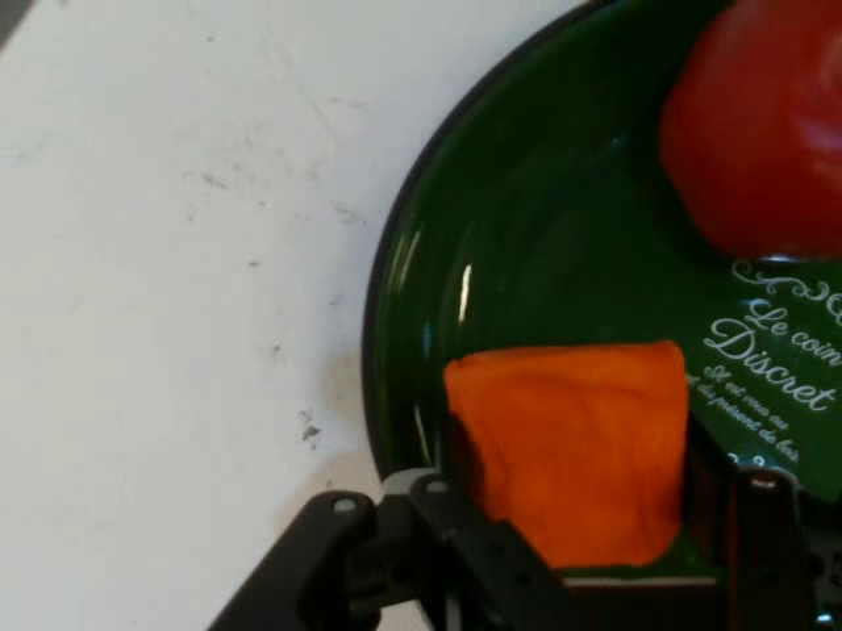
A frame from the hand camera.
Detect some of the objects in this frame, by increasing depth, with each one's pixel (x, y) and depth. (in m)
- red tomato: [750, 129]; 0.195 m
- green plate: [544, 209]; 0.250 m

